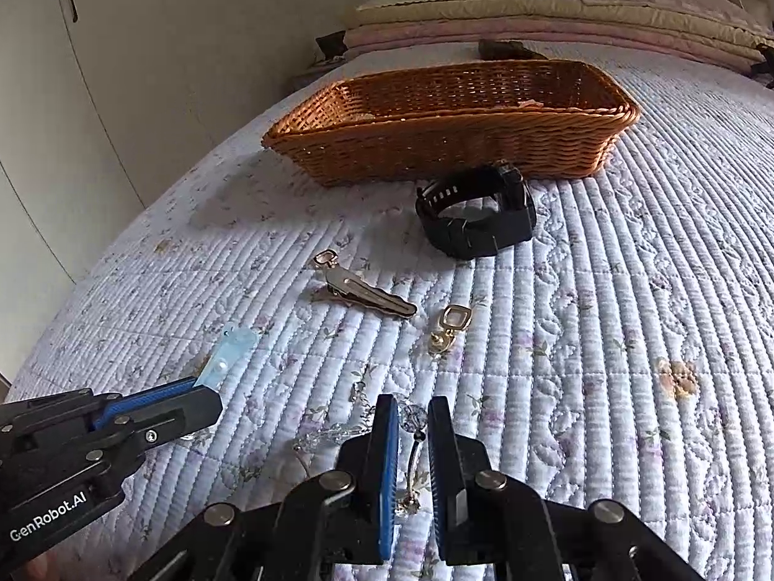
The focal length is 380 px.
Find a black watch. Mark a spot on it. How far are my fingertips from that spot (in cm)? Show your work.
Where the fingertips would meet: at (415, 414), depth: about 12.9 cm
Black watch: at (464, 238), depth: about 20.3 cm
Ahead = object depth - fingertip depth = 20.3 - 12.9 = 7.4 cm
Right of the fingertips: about 2.7 cm
Down from the fingertips: about -7.4 cm
Total distance = sqrt(ahead^2 + right^2 + down^2) = sqrt(7.4^2 + 2.7^2 + (-7.4)^2) = 10.8 cm
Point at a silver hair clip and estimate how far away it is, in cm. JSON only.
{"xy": [346, 286], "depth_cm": 20.6}
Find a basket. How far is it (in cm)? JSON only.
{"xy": [550, 118], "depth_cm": 20.4}
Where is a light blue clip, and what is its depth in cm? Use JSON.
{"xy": [236, 342], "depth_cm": 18.3}
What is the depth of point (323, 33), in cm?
163.1
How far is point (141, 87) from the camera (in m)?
0.85
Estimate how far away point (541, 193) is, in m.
0.25
